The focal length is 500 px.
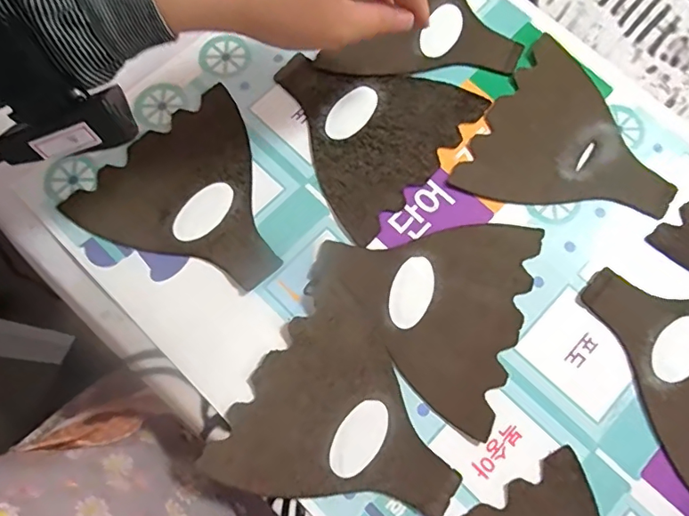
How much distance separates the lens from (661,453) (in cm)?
31.1

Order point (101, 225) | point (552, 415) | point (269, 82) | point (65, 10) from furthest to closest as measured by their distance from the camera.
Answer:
point (269, 82) > point (101, 225) > point (552, 415) > point (65, 10)

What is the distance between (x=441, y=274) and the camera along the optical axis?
34.6 cm

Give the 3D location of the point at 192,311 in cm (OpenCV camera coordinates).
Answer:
(-10.4, 3.7, 34.1)

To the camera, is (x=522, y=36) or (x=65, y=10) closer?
(x=65, y=10)

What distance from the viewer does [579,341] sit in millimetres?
334

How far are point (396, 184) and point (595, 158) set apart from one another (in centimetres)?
15.1

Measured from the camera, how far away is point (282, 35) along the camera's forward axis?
0.27 m

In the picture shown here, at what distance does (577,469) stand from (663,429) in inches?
2.42

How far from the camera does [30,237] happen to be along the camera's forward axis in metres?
0.35

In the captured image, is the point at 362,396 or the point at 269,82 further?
the point at 269,82

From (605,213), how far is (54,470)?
0.39 m

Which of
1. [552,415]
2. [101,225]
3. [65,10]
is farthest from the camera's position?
[101,225]

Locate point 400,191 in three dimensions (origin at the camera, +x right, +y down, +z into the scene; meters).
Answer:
(0.041, -0.048, 0.365)

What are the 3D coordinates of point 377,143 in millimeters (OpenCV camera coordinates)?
(25, -86, 375)

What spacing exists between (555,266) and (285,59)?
26.2 cm

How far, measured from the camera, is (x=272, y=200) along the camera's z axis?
364mm

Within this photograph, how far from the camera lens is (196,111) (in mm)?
383

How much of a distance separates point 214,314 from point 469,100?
0.818 ft

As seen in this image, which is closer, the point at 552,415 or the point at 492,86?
the point at 552,415

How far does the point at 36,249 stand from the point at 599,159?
41.3 centimetres

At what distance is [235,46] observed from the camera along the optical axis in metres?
0.40

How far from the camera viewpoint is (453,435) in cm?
31.7
